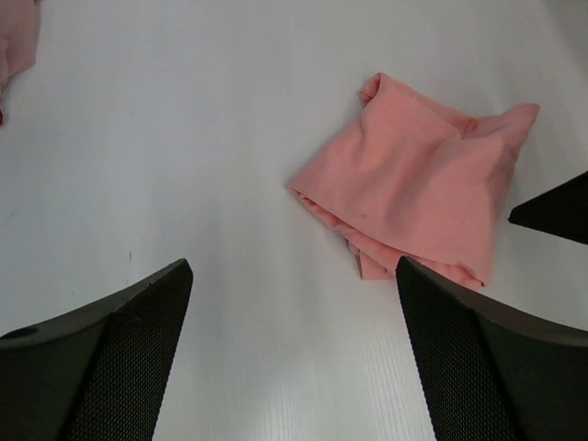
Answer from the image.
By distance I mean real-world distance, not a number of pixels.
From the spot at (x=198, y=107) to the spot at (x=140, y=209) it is 0.127m.
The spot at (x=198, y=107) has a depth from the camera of 0.385m.
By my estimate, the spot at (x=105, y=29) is 0.398m from the camera.
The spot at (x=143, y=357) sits 0.106m from the camera.
